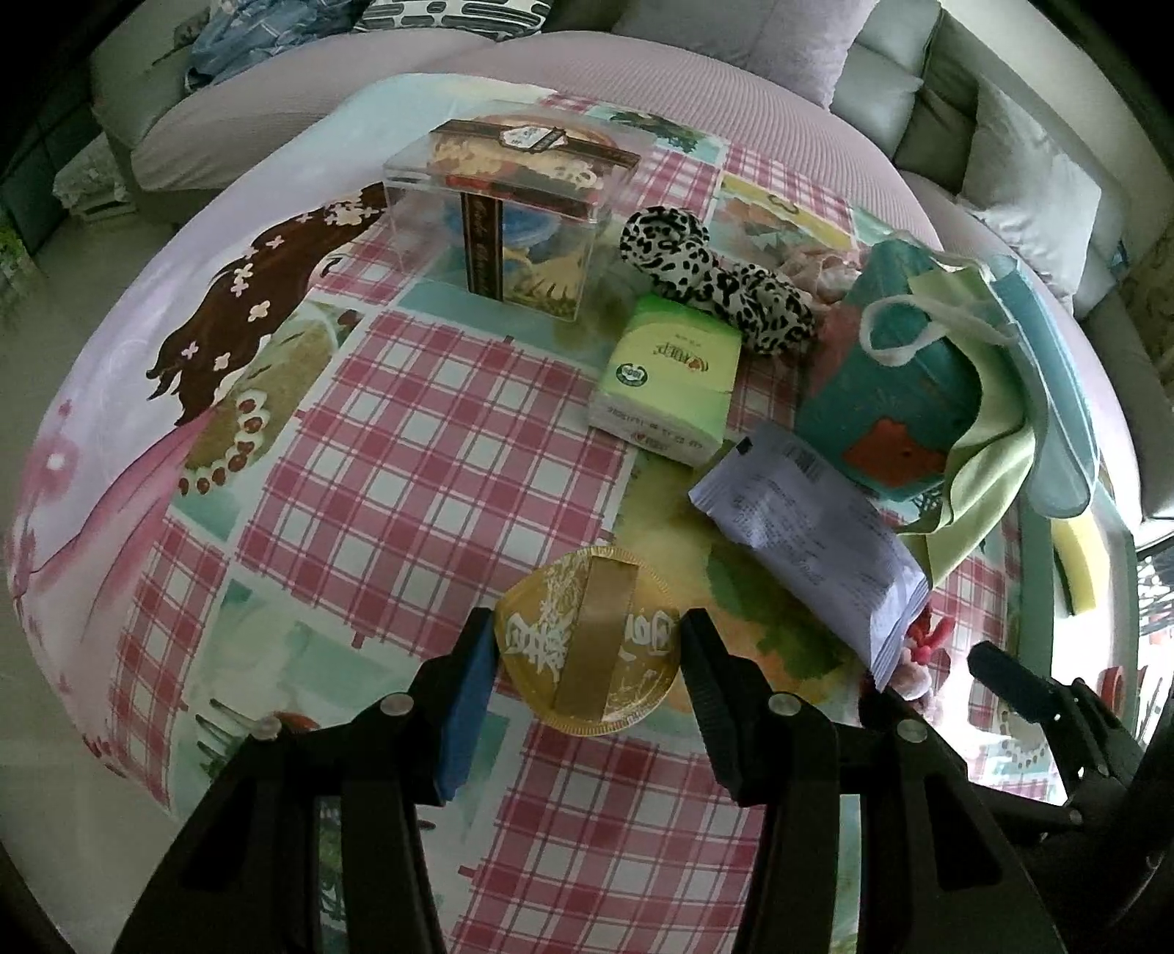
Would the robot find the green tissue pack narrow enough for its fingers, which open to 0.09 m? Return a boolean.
true
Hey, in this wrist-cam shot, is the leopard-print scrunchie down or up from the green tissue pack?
up
